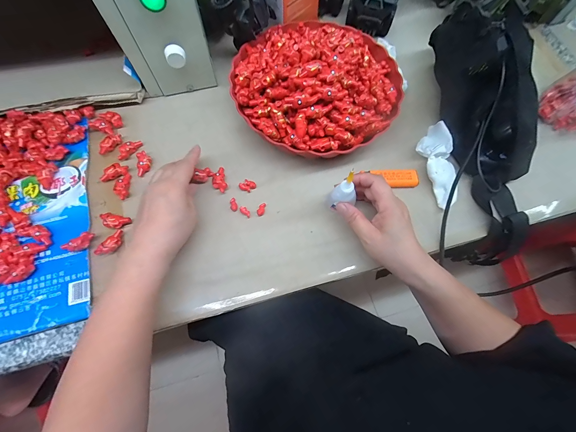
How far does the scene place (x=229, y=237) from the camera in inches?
13.53

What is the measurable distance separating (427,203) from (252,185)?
249 mm

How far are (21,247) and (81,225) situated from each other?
6.6cm

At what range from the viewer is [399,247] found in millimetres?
290

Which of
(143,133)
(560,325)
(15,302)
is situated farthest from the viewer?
(560,325)

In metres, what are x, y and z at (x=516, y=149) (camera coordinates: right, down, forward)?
(0.301, -0.088, 0.347)

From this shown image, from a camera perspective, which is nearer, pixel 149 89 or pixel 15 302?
pixel 15 302

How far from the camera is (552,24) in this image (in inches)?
20.89

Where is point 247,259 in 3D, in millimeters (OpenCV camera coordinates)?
(-51, 56, 338)

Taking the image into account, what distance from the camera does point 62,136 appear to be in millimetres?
373

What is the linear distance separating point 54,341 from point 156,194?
0.685 feet

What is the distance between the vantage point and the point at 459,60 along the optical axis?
0.355 meters

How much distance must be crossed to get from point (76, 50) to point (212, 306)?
0.461 m

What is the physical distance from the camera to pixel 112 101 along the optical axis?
0.400m

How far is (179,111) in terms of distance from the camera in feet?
1.357

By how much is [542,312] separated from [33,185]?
4.399 ft

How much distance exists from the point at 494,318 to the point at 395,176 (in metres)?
0.206

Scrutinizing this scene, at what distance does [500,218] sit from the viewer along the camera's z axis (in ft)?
1.168

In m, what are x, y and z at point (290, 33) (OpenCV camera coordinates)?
(0.004, -0.275, 0.398)

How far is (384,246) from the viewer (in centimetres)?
29.4

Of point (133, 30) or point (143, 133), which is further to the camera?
point (143, 133)

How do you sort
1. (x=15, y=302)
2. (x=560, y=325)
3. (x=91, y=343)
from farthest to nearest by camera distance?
(x=560, y=325)
(x=15, y=302)
(x=91, y=343)

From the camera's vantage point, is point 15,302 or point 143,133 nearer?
point 15,302
